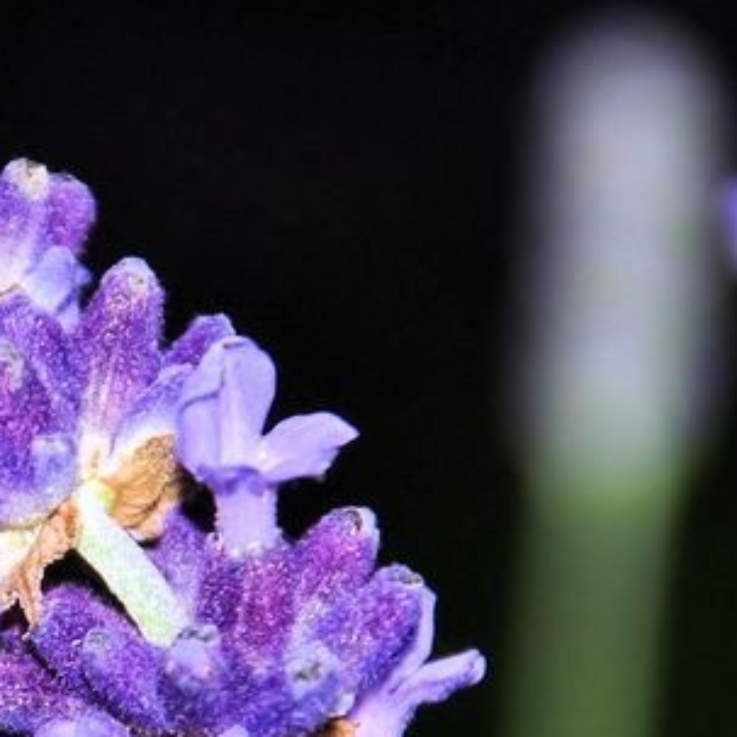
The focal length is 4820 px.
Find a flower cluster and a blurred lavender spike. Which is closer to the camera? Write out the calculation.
Flower cluster: pixel (108, 670), depth ≈ 13.9 cm
Blurred lavender spike: pixel (621, 256), depth ≈ 23.8 cm
Comparison: 13.9 < 23.8
Closer to the camera: flower cluster
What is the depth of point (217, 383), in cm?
14.0
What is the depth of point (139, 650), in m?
0.140
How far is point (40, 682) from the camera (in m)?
0.143
